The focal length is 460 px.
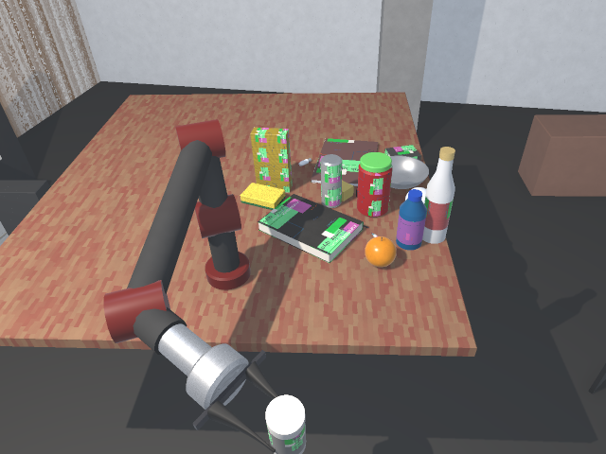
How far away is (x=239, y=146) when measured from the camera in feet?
4.851

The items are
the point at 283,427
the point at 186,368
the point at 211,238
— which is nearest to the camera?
the point at 283,427

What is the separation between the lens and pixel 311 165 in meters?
1.372

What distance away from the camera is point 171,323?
0.631m

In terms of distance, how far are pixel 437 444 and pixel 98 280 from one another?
1150 mm

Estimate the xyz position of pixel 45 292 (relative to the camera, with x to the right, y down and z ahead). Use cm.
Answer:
(-55.4, 14.1, 100.4)

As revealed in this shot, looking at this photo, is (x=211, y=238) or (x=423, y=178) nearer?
(x=211, y=238)

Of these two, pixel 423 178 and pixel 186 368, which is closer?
pixel 186 368

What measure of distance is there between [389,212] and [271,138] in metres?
0.354

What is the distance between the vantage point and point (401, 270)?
1.015 metres

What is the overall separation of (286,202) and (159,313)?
1.947ft

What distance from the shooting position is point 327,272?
1.017 meters

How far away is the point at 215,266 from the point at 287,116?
81.4 cm

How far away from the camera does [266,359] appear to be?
69.15 inches

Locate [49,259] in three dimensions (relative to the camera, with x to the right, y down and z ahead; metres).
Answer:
(-0.591, 0.076, 1.088)

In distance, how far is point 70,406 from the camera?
5.382ft

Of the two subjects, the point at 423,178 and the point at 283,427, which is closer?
the point at 283,427

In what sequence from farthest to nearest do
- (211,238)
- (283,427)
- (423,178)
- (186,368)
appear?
(423,178), (211,238), (186,368), (283,427)

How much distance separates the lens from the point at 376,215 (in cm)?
115.4

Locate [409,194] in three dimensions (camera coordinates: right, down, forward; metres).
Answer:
(0.230, -0.071, 0.997)

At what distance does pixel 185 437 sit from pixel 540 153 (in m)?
2.134

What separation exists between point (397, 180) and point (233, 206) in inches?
22.24

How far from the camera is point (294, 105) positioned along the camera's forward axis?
1703 mm
